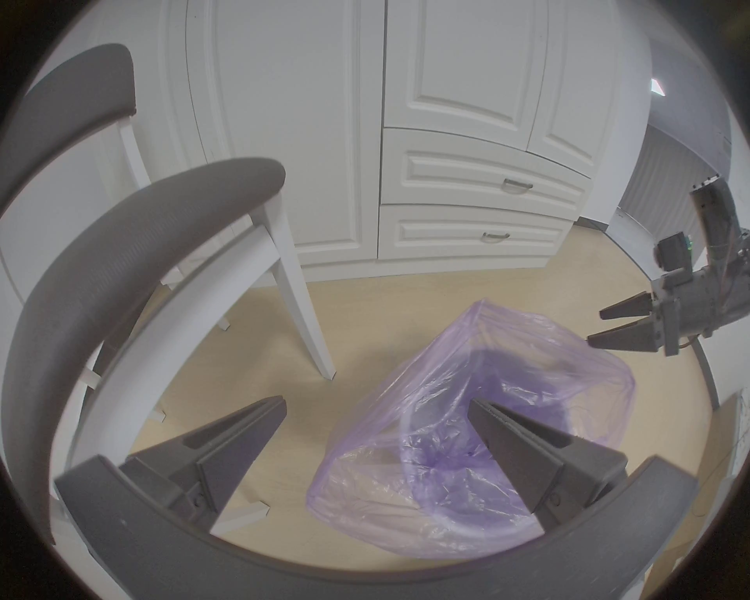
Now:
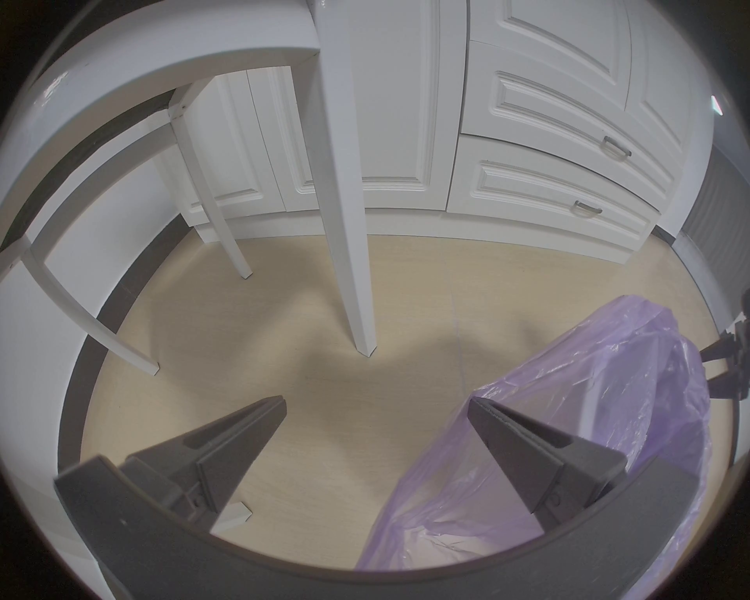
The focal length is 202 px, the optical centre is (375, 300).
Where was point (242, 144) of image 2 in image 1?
hidden
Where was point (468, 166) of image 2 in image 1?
[389, 226]
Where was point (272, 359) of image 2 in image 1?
[262, 392]
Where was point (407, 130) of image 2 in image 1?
[340, 206]
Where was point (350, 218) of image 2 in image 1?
[306, 315]
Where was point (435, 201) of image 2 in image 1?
[368, 253]
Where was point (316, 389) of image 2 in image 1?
[298, 408]
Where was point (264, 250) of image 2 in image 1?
[235, 303]
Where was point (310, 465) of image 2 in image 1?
[304, 461]
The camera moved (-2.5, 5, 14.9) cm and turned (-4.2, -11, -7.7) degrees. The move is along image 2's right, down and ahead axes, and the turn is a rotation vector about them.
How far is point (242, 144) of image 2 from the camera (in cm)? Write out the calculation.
Same point in image 1: hidden, so can't triangulate
Depth by eye: about 33.2 cm
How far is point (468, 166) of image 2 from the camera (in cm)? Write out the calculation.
Same point in image 1: (389, 226)
Lens distortion: too large to triangulate
Depth by eye: about 35.4 cm
